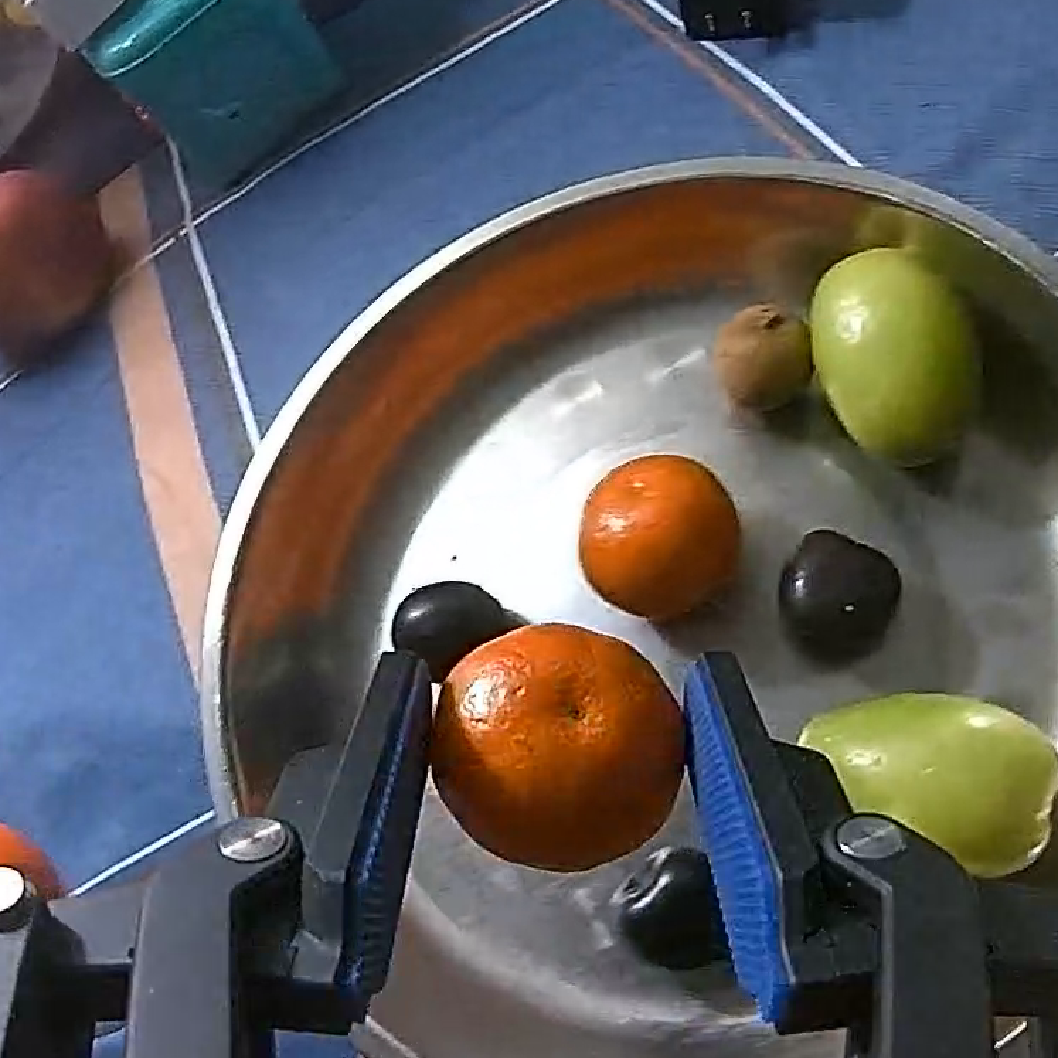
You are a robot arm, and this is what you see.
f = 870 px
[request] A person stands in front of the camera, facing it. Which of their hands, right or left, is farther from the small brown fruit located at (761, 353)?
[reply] right
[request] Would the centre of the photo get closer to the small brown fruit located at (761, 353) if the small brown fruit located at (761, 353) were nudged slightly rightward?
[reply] no
